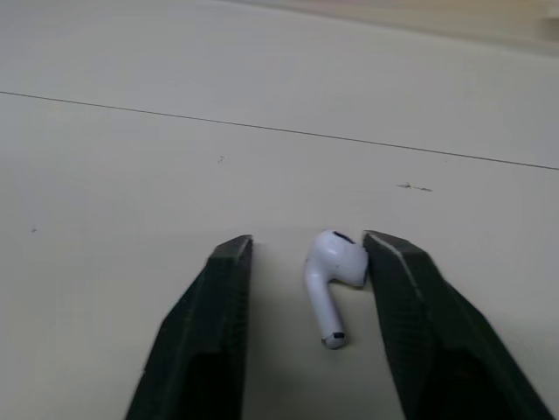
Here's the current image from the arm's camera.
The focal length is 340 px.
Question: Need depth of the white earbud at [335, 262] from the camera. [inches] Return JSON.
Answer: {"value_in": 3.5}

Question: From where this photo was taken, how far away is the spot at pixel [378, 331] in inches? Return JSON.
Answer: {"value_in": 3.7}

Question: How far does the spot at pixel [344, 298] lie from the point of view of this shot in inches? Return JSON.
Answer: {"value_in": 3.7}

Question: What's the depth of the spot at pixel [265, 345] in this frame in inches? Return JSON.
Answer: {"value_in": 3.5}

